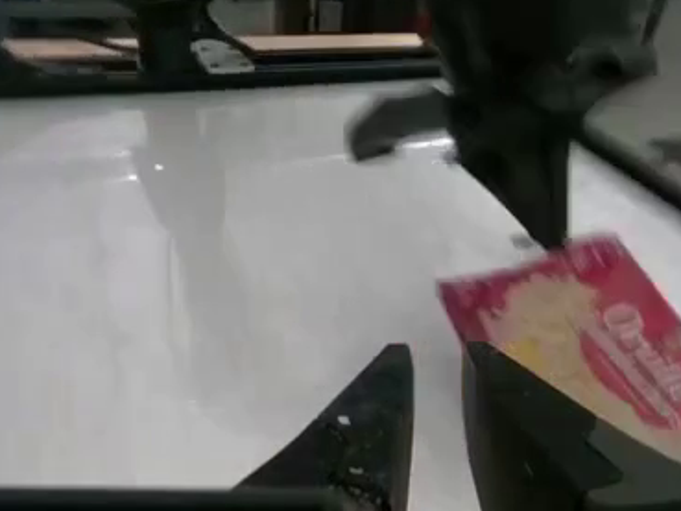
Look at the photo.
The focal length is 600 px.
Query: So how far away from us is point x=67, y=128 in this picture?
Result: Approximately 52.4 centimetres.
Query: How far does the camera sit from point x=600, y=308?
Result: Approximately 28.9 centimetres.
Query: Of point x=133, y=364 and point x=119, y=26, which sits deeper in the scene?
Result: Point x=119, y=26.
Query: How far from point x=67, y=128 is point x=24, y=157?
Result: Approximately 5.9 centimetres.
